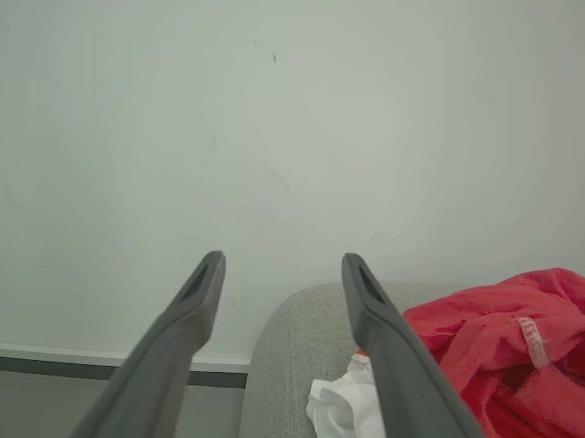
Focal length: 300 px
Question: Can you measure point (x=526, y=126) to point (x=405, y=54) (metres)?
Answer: around 0.219 meters

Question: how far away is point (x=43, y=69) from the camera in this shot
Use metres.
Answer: around 0.395 meters

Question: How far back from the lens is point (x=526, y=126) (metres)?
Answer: around 0.451 meters

